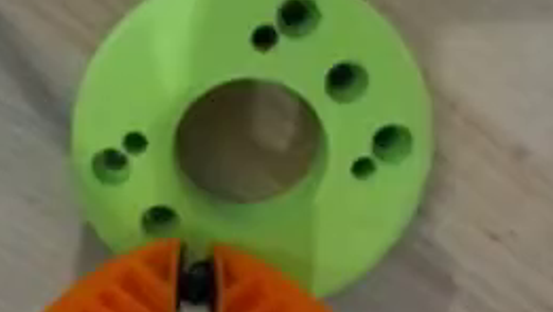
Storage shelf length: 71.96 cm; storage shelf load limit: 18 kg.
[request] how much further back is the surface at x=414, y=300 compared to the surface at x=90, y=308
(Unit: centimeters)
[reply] About 7.0 centimeters
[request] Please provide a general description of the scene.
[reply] A flat, bright green ring with a large central opening and several smaller round holes lies on a surface with a wood-like appearance. Two orange gripper fingers with dark inner edges extend into view from the bottom and overlap the lower part of the ring.
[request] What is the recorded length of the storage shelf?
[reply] 71.96 cm
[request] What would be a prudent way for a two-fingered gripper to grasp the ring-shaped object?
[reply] One finger could be placed inside the central opening and the other against the outer edge before closing gently on the rim.
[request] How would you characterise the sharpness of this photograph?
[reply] The image is rather soft and blurry, with little fine detail visible.
